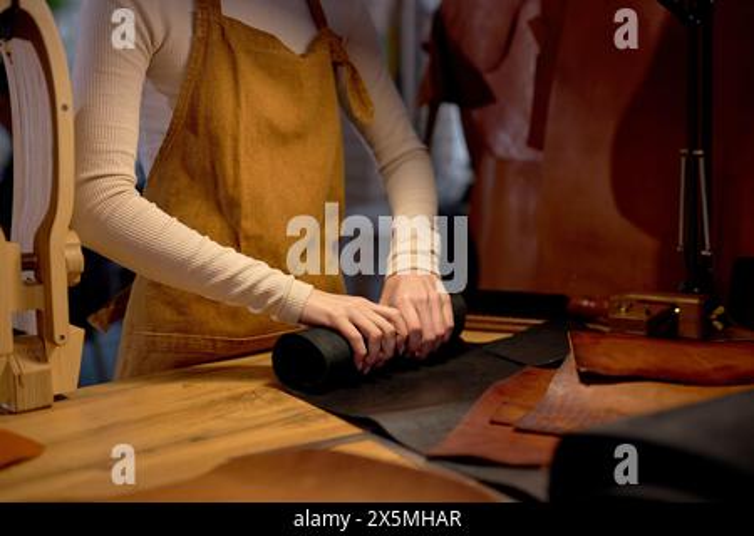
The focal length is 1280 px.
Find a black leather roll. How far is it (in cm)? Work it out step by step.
Location: (329, 355)
Edges: (275, 372), (464, 317)
Size in the image = √((464 − 275)² + (372 − 317)²) = 197 px
Physical size ≈ 30.4 cm
Distance from the camera = focal length × physical size / size in the image = 1280 × 30.4 / 197 = 197.5 cm
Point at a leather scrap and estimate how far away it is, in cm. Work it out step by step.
Location: (503, 434)
Edges: (431, 456), (553, 374)
Size in the image = √((553 − 431)² + (456 − 374)²) = 147 px
Physical size ≈ 19.7 cm
Distance from the camera = focal length × physical size / size in the image = 1280 × 19.7 / 147 = 171.5 cm
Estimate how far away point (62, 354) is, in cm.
190.1
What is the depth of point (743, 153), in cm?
254.4
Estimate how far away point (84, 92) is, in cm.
202.0
